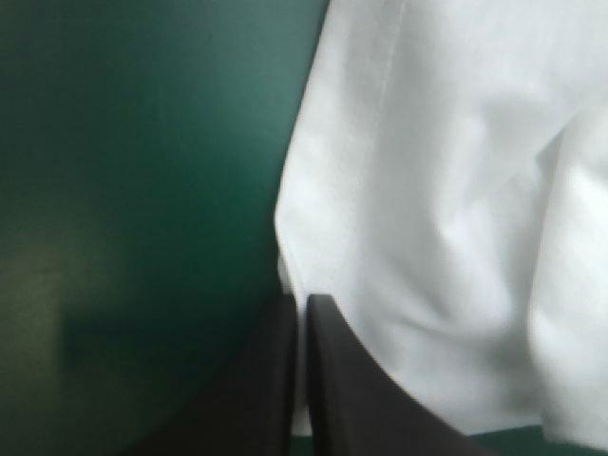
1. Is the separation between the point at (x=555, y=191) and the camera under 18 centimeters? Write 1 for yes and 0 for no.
1
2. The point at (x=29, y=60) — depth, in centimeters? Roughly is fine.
10
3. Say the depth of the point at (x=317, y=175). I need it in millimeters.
112
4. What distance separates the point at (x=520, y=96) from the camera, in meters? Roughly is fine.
0.11
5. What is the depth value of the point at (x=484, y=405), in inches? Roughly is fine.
5
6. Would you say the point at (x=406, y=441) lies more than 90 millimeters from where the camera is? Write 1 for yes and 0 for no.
0
